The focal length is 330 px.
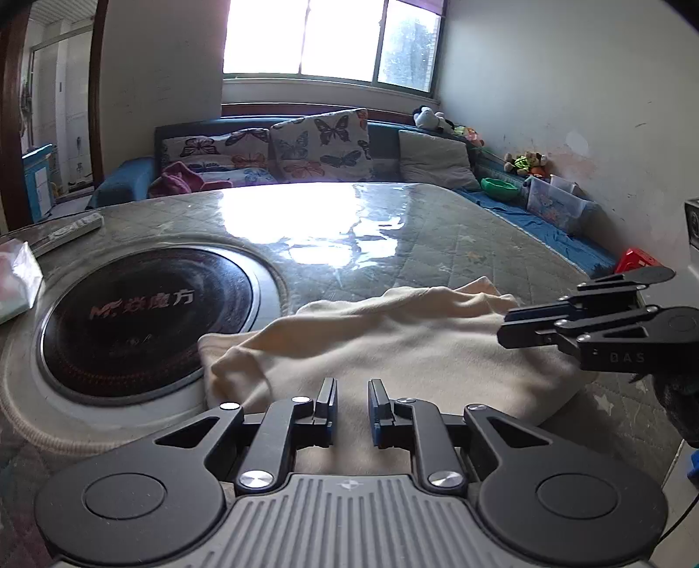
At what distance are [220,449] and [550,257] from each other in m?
0.565

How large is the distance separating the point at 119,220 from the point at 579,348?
0.592 meters

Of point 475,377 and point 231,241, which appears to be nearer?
point 475,377

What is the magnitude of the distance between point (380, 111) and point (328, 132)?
3.159 feet

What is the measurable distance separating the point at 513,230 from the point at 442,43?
10.416ft

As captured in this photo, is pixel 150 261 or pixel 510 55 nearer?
pixel 150 261

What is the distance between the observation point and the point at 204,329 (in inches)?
10.09

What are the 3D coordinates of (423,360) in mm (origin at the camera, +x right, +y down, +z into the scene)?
(49, 36, 220)

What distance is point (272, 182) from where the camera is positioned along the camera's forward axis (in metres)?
1.589

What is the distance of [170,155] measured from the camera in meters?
1.411

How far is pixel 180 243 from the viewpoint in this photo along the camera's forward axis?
37.0 centimetres

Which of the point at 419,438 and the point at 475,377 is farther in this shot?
the point at 475,377

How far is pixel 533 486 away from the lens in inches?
2.07

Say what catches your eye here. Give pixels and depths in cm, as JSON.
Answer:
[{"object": "round black hob", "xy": [144, 306], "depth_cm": 26.7}, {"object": "cream garment", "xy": [393, 341], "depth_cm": 23.5}]

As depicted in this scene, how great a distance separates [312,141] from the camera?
5.654 feet

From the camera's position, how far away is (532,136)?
1964 mm

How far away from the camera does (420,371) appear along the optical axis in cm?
21.1

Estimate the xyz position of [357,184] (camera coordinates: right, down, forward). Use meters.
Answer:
(0.011, -0.258, 0.646)
